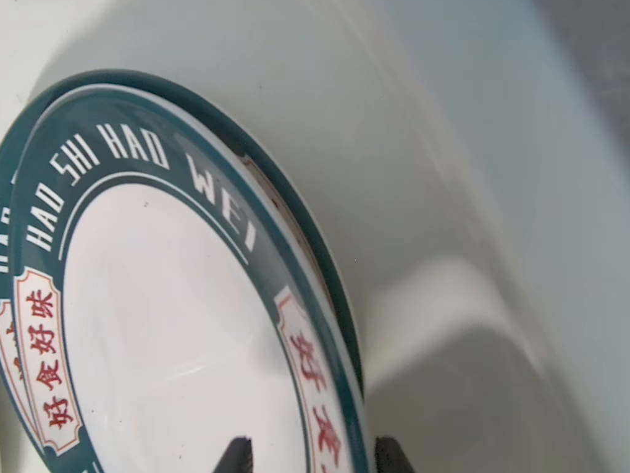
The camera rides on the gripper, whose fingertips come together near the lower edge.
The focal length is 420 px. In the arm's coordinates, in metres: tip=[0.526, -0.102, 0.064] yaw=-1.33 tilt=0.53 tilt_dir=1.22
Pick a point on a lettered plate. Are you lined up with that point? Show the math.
Lettered plate: pixel (178, 334)
Going straight down, the gripper lands at: (322, 436)
Error right in the picture ≈ -0.066 m
Error up in the picture ≈ 0.003 m
Picture right, in the arm's axes = (cos(yaw), sin(yaw)) = (cos(-1.33), sin(-1.33)) = (0.238, -0.971)
Picture up, in the arm's axes = (-sin(yaw), cos(yaw)) = (0.971, 0.238)
Move = error right × picture right + error up × picture up = -0.066 × (0.238, -0.971) + 0.003 × (0.971, 0.238) = (-0.013, 0.065) m
New position = tip + move = (0.526, -0.102) + (-0.013, 0.065) = (0.513, -0.037) m
Distance to move = √((-0.013)² + 0.065²) = 0.066 m
Lined up (within 0.02 m)? 0.066 ≥ 0.02, so no
